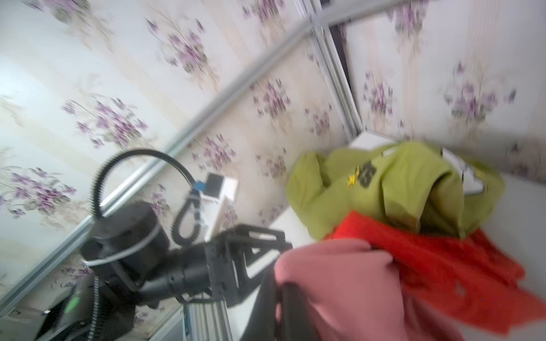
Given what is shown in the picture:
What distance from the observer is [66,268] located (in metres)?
0.49

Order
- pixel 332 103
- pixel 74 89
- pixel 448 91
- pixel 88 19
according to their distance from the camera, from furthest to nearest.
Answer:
pixel 332 103
pixel 448 91
pixel 74 89
pixel 88 19

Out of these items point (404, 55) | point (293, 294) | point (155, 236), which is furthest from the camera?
point (404, 55)

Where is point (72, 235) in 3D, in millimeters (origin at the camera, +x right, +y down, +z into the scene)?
(-485, 149, 456)

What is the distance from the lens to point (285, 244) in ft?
0.76

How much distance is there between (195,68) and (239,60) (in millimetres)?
114

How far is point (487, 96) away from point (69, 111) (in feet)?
2.79

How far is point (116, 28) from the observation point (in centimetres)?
38.6

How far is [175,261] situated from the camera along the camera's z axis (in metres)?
0.24

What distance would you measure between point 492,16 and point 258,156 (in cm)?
55.5

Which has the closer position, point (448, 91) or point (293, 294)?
point (293, 294)

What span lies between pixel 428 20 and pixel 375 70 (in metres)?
0.17

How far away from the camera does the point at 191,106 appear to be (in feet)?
1.62

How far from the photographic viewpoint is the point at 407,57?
463 millimetres

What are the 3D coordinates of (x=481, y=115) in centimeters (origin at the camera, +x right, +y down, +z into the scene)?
(43.4, -10.6, 40.6)

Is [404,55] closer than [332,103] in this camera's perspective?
Yes

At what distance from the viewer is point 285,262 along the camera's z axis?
0.288 ft

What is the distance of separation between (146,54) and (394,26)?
0.57 metres

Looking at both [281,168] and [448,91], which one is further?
[281,168]

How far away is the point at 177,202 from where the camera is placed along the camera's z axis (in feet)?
1.84

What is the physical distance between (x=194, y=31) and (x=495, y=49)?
591mm

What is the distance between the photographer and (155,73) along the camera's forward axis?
0.44 m

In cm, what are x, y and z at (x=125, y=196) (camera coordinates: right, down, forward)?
(-36.6, 6.3, 46.6)
